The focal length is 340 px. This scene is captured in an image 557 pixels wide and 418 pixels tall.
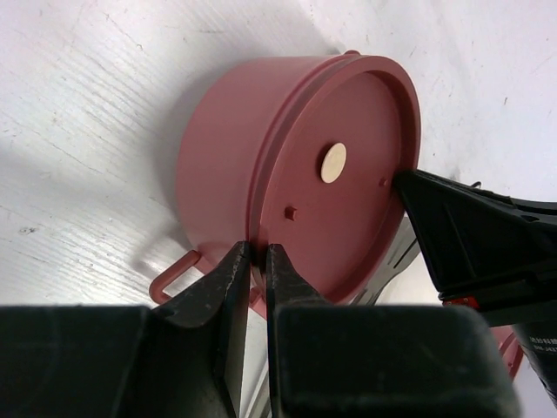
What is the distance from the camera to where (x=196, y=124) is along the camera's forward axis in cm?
18.5

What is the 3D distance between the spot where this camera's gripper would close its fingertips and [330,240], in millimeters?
67

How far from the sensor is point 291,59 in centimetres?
17.6

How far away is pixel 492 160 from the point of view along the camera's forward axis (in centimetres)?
46.5

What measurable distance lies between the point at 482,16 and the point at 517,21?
3.33 inches

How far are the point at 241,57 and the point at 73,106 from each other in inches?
3.97

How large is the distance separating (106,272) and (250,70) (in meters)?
0.140

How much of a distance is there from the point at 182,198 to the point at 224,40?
97mm

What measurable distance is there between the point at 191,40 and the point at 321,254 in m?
0.143

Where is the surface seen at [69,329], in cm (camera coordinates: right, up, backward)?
(-2.0, -1.1, -3.3)

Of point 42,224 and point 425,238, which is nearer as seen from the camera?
point 42,224

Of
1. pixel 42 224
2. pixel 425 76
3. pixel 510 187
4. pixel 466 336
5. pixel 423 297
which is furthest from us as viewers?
pixel 510 187

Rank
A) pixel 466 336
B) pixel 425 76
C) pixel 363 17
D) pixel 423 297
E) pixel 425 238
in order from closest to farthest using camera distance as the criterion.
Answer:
1. pixel 466 336
2. pixel 425 238
3. pixel 363 17
4. pixel 425 76
5. pixel 423 297

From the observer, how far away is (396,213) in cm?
23.8

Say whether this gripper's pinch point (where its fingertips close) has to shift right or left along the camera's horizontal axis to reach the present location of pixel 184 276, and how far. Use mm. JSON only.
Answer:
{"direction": "left", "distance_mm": 53}

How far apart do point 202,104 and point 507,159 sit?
0.490 m

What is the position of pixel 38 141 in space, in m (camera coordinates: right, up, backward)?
(-0.111, 0.034, -0.161)

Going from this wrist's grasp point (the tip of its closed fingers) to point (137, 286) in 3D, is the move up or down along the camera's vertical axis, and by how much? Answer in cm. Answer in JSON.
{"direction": "down", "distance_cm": 2.9}

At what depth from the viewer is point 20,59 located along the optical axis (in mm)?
149

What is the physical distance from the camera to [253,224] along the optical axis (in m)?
0.139

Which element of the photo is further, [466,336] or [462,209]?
[462,209]

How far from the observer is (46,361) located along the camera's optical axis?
1.23 inches

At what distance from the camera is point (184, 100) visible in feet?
0.646

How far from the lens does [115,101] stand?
17.6 centimetres

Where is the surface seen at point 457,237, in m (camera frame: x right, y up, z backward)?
(0.115, -0.015, -0.210)

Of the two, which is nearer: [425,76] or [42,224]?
[42,224]

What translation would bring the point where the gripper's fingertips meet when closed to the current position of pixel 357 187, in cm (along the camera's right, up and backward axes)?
(5.6, 3.1, -5.4)
